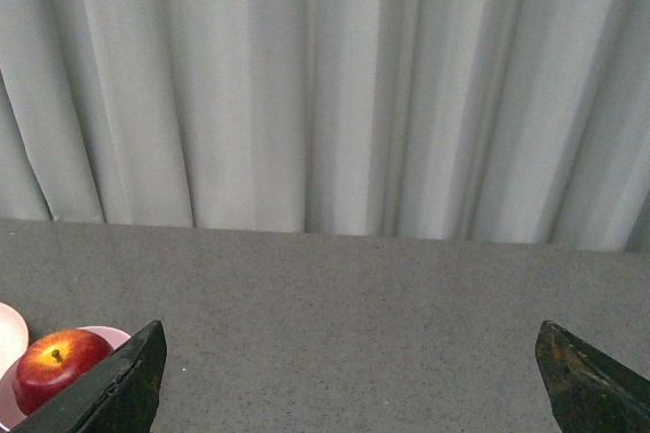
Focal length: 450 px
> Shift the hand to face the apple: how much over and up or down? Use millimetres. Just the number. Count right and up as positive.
(-212, -206)
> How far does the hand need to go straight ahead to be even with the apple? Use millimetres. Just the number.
187
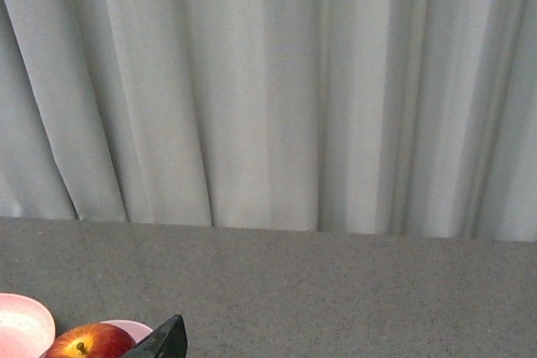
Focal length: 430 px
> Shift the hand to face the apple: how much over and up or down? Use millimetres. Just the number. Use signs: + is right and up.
(-211, -205)
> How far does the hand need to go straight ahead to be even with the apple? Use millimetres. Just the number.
189
